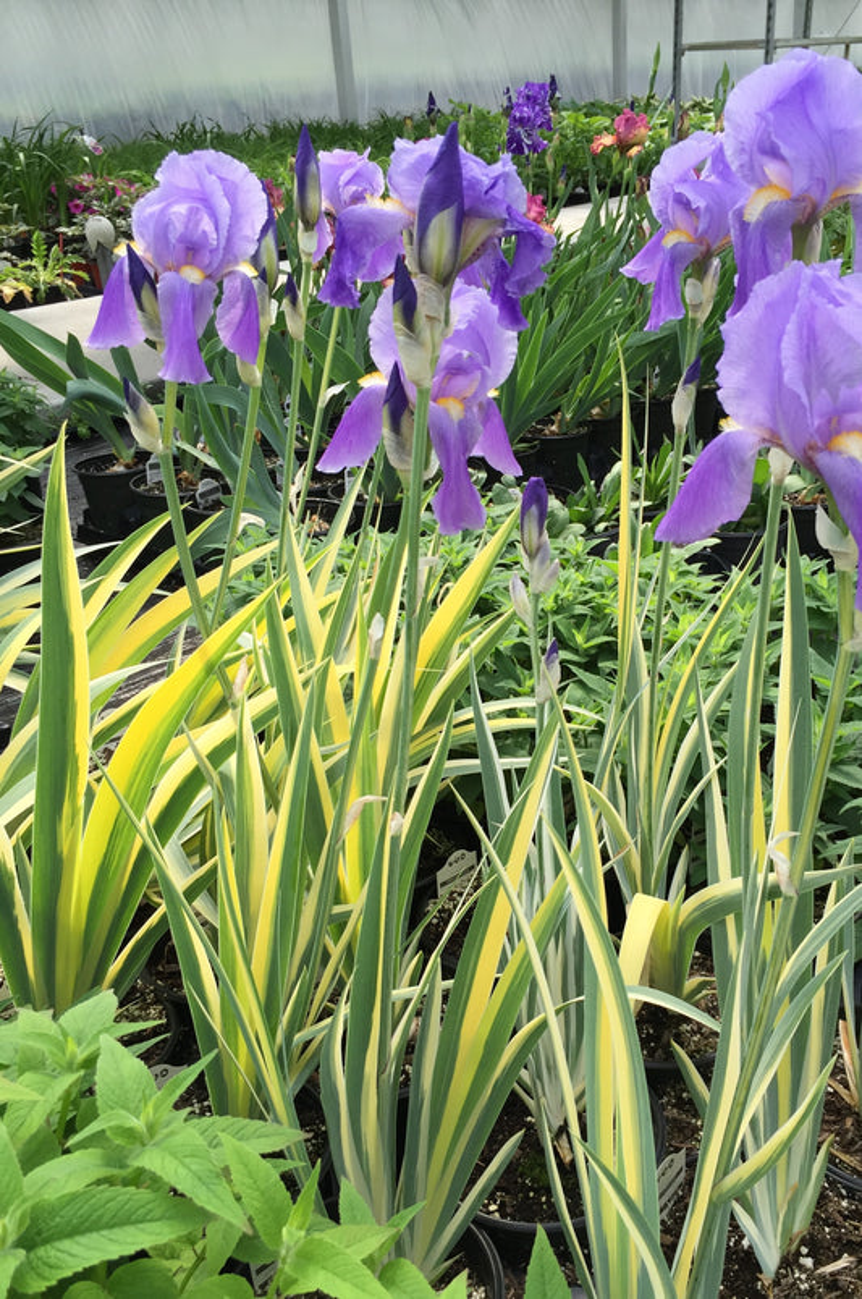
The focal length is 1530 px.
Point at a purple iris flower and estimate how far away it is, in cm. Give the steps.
Position in the image: (448, 401)
Endpoints: (442, 531), (461, 285)
Apparent size = sqrt((461 - 442)^2 + (531 - 285)^2) = 247 px
Real size ≈ 16.1 cm
Depth = focal length * real size / apparent size = 1530 * 16.1 / 247 = 99.7 cm
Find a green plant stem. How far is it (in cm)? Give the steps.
Position in the image: (411, 596)
Endpoints: (401, 812), (421, 389)
Apparent size = sqrt((421 - 401)^2 + (812 - 389)^2) = 423 px
Real size ≈ 23.9 cm
Depth = focal length * real size / apparent size = 1530 * 23.9 / 423 = 86.4 cm
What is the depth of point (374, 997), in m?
0.99
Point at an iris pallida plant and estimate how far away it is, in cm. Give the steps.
Position in the image: (385, 994)
Endpoints: (426, 1269), (450, 128)
Apparent size = sqrt((450 - 426)^2 + (1269 - 128)^2) = 1141 px
Real size ≈ 75.2 cm
Depth = focal length * real size / apparent size = 1530 * 75.2 / 1141 = 100.8 cm
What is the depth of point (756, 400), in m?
0.79
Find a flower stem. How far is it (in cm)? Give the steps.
Position in the image: (291, 419)
Endpoints: (278, 575), (308, 261)
Apparent size = sqrt((308 - 278)^2 + (575 - 261)^2) = 315 px
Real size ≈ 25.6 cm
Depth = focal length * real size / apparent size = 1530 * 25.6 / 315 = 124.3 cm
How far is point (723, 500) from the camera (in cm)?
81.4
